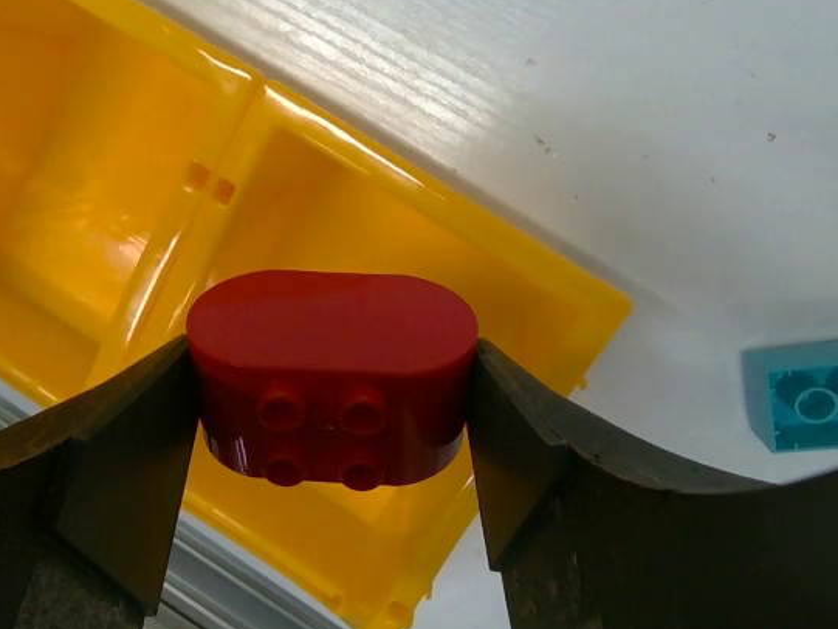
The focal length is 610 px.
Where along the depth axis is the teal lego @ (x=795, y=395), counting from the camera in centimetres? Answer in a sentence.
The teal lego @ (x=795, y=395) appears at a camera distance of 20.8 centimeters.
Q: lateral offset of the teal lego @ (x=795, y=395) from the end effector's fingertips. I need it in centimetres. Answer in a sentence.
Taken left-right from the claw, the teal lego @ (x=795, y=395) is located 15.8 centimeters right.
